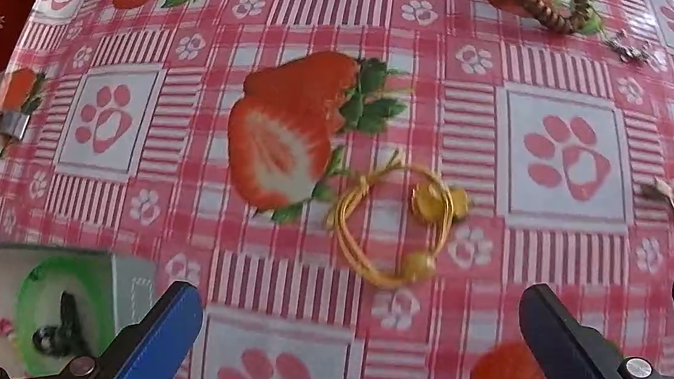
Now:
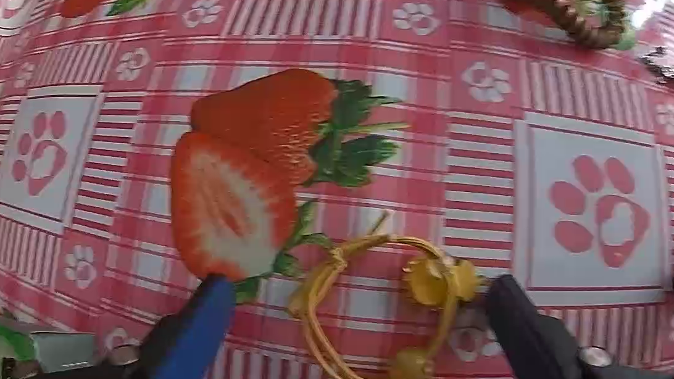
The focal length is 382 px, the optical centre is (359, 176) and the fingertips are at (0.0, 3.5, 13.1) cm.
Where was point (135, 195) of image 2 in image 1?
[197, 147]
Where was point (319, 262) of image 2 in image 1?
[348, 187]
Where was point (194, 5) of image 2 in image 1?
[241, 1]
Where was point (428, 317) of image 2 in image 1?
[431, 229]
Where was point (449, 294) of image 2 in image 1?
[446, 212]
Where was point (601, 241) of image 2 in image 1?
[568, 180]
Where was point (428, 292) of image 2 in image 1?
[430, 210]
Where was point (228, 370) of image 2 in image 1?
[274, 278]
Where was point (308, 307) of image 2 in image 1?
[340, 218]
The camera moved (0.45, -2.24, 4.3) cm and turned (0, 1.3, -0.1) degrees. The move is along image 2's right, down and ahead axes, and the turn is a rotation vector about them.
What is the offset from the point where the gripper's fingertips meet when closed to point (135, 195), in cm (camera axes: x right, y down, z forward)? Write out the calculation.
Same point in image 1: (197, 147)
Lens distortion: too large to triangulate
Estimated depth ≈ 13.3 cm
Right of the camera ≈ -8.9 cm
Down from the camera ≈ 0.8 cm
Offset = (right, down, depth) - fingertips = (-8.9, 0.8, 13.3) - (0.0, 3.5, 13.1) = (-8.9, -2.7, 0.2) cm
If I closed now, would that point be between the fingertips? no
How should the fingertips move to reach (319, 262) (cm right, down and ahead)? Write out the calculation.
Same point in image 1: (348, 187)
Lens distortion: small
Without the rotation = (348, 187) rotated by (0, -1.3, 0.1) degrees = (339, 187)
Disparity in y = 187 - 262 = -75 px
Pixels from centre = 187 - 176 = 11 px
Depth = (focal length · move down - pixels from centre · move ahead) / disparity = (382 · (-2.24) - 11 · 4.3) / (-75) = (-855.68 - 47.3) / (-75) = -902.98 / (-75) = 12.0 cm
Right of the camera = (x - centre x) · depth / focal length = (319 - 359) · 12.0 / 382 = -1.3 cm
Down from the camera = (y - centre y) · depth / focal length = (262 - 176) · 12.0 / 382 = 2.7 cm
Offset = (right, down, depth) - fingertips = (-1.3, 2.7, 12.0) - (0.0, 3.5, 13.1) = (-1.3, -0.8, -1.1) cm
If I closed now, would that point be between the fingertips? yes
